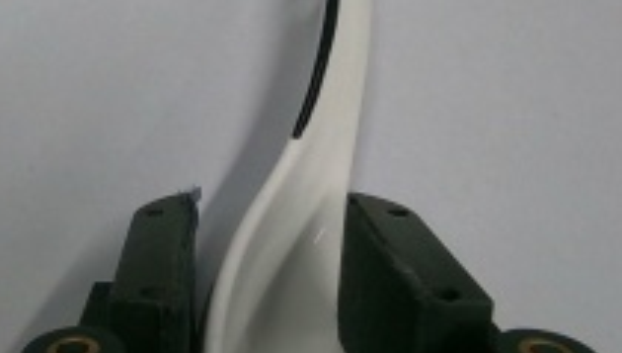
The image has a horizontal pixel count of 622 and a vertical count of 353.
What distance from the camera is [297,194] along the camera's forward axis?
103 mm

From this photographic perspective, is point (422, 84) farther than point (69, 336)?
Yes

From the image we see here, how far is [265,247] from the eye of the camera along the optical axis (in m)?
0.097

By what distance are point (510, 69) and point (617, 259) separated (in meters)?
0.044

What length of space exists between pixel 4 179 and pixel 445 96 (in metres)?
0.090

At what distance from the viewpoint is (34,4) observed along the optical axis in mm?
128

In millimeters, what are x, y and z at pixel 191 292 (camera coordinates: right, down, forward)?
(-16, 15, 84)

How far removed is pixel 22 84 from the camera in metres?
0.120

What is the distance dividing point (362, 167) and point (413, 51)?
0.126ft

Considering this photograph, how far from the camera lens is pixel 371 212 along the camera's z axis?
0.306 feet

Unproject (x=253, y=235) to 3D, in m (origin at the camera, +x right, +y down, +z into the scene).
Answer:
(-0.009, 0.009, 0.095)

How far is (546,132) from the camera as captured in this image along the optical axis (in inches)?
5.59

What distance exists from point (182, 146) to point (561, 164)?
7.7 cm

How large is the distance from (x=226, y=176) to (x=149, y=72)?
0.027m

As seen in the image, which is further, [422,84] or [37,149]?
[422,84]

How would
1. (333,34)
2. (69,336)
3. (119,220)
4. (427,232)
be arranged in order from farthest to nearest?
1. (333,34)
2. (119,220)
3. (427,232)
4. (69,336)

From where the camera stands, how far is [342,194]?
10.9cm

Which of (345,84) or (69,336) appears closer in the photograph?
(69,336)

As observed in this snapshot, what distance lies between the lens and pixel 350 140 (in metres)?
0.121

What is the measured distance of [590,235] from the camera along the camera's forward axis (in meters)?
0.134

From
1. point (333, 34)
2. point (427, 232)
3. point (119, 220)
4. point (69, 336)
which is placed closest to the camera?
point (69, 336)

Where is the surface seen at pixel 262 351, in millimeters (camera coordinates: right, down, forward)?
(-7, 25, 91)
